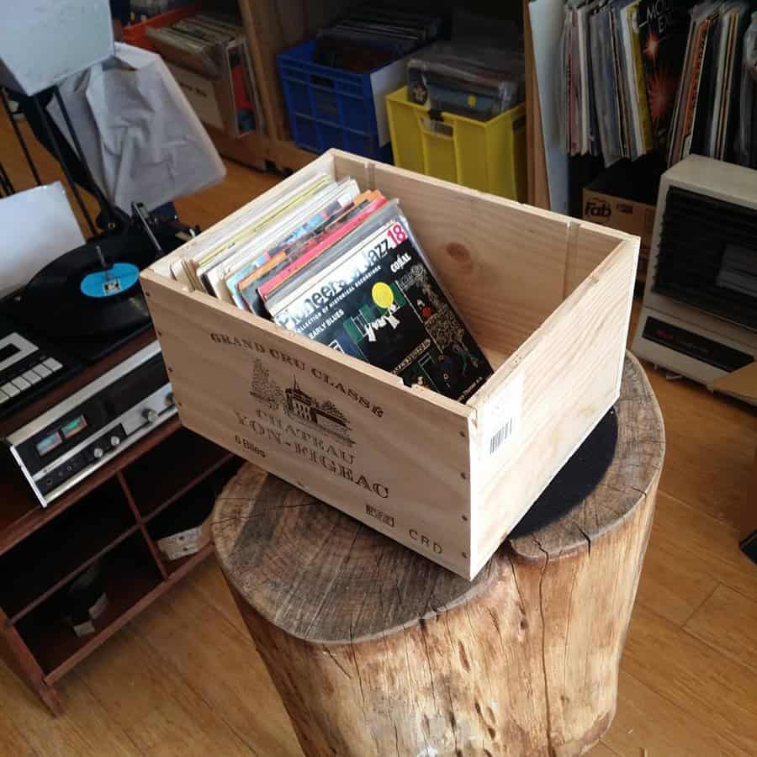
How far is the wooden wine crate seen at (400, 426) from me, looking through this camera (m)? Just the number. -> 1.026
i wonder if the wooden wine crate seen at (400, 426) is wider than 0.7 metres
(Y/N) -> N
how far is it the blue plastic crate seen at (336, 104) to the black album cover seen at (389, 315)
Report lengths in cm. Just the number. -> 119.2
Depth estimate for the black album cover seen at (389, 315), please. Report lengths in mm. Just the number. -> 1192
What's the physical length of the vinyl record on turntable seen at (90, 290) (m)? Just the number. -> 0.166
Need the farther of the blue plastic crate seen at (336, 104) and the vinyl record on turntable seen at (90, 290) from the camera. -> blue plastic crate
